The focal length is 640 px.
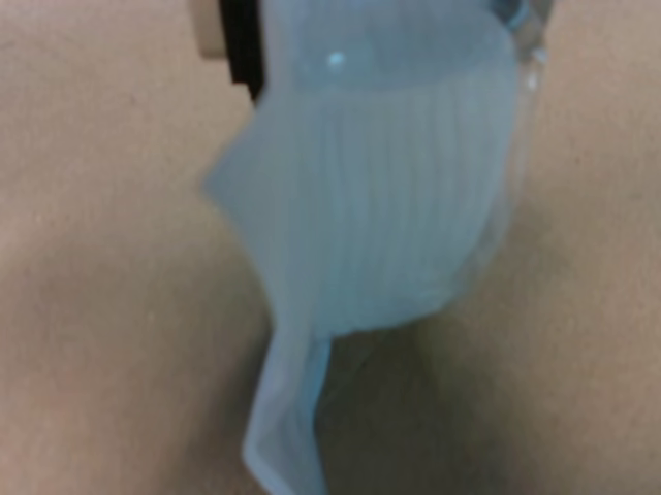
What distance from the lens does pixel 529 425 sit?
0.337 feet

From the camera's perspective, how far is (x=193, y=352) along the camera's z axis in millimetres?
107

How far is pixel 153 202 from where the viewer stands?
0.127 meters

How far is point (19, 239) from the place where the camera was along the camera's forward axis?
0.395ft

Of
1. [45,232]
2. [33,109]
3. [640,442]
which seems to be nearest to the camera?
[640,442]

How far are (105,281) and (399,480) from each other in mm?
61

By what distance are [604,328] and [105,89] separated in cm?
11.7

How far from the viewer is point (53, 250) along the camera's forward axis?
0.391 feet

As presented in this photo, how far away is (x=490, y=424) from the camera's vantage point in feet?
0.337

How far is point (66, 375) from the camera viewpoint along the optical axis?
0.104 m

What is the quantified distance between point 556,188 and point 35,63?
0.122m

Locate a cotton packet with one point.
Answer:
(382, 207)

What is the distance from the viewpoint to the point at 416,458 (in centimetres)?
9.9

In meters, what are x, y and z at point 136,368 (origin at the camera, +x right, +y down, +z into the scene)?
(-0.032, 0.020, 0.105)

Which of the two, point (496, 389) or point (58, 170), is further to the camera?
point (58, 170)

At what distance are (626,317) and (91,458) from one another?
0.299 feet

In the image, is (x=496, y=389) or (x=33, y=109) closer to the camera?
(x=496, y=389)

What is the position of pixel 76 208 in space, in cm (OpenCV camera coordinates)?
(-5.0, -0.7, 12.5)
